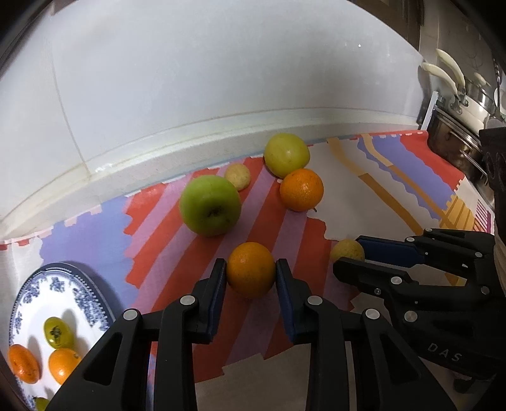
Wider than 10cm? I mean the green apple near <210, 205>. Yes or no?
no

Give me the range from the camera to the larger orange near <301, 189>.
~16cm

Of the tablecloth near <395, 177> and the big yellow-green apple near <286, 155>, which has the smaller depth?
the big yellow-green apple

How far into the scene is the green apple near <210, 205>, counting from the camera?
~14cm

